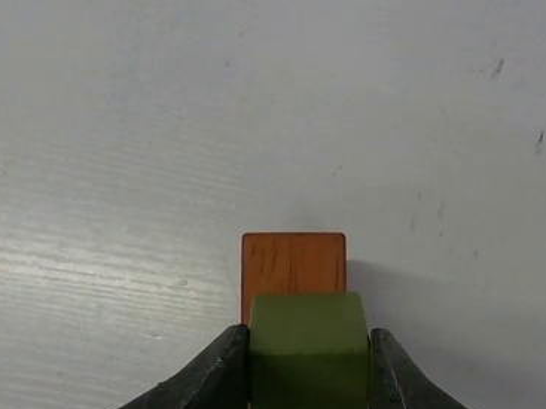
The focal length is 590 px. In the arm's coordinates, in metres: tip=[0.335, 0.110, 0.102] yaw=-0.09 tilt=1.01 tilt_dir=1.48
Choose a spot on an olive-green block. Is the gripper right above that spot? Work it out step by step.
Olive-green block: pixel (310, 365)
Going straight down, the gripper lands at: (308, 342)
Gap right in the image: about 0.001 m
Gap up in the image: about -0.006 m
Image right, in the arm's axes = (cos(yaw), sin(yaw)) = (cos(-0.09), sin(-0.09)) = (0.996, -0.090)
Image up, in the arm's axes = (-sin(yaw), cos(yaw)) = (0.090, 0.996)
Move = gap right * image right + gap up * image up = 0.001 * (0.996, -0.090) + (-0.006) * (0.090, 0.996) = (0.000, -0.006) m
New position = tip + move = (0.335, 0.110) + (0.000, -0.006) = (0.335, 0.104) m
Distance to move = sqrt(0.000^2 + (-0.006)^2) = 0.006 m
Lined up (within 0.02 m)? 0.006 < 0.02, so yes
